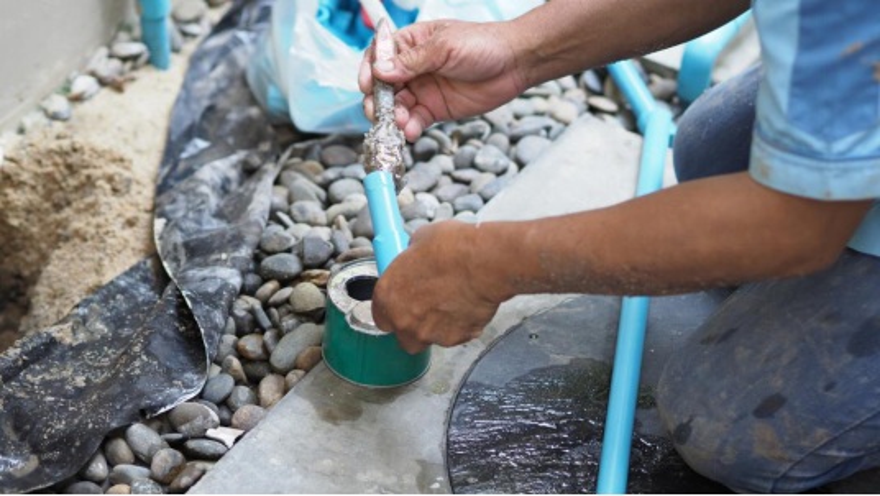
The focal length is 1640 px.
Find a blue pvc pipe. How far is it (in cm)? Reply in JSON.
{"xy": [385, 219], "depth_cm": 116.8}
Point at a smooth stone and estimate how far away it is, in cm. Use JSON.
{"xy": [294, 347], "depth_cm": 127.1}
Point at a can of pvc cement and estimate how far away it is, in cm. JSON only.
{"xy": [363, 334], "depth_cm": 118.9}
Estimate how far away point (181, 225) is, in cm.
138.0
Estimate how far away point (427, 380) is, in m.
1.24
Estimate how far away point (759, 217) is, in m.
0.96
